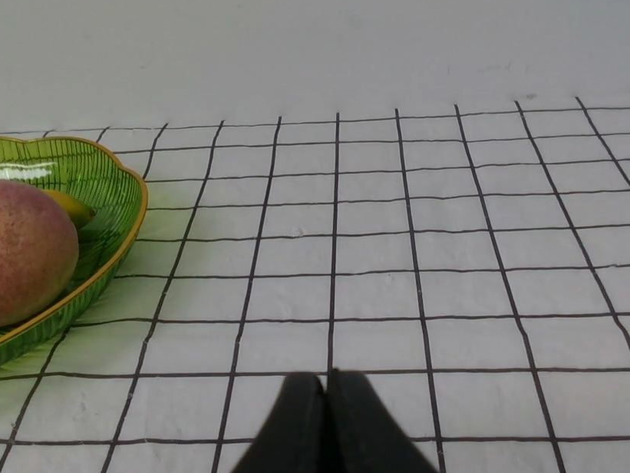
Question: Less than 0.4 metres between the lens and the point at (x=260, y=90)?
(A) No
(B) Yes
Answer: A

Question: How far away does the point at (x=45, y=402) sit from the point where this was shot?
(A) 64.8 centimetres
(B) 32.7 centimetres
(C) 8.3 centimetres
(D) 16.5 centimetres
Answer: B

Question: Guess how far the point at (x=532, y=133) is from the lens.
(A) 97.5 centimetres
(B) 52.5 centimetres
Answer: B

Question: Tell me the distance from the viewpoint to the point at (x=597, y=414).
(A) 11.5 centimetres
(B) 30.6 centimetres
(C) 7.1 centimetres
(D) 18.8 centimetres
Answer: B

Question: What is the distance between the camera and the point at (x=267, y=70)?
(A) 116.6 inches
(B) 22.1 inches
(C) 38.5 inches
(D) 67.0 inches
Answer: B

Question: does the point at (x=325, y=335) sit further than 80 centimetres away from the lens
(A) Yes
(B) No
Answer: B

